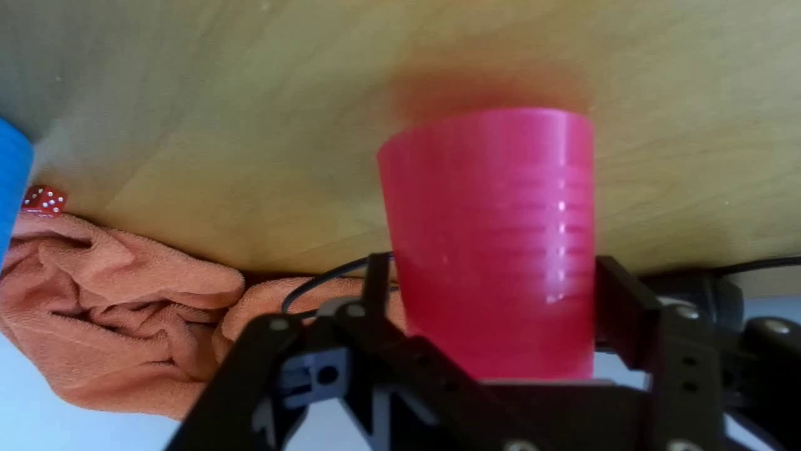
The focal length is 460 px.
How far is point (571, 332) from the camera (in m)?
0.138
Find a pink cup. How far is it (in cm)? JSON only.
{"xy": [495, 244], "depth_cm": 13.2}
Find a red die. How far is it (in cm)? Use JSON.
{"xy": [45, 200], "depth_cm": 28.5}
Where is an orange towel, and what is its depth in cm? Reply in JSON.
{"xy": [125, 314], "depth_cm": 39.4}
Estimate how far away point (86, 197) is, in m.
0.296
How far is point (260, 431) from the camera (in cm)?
8.3
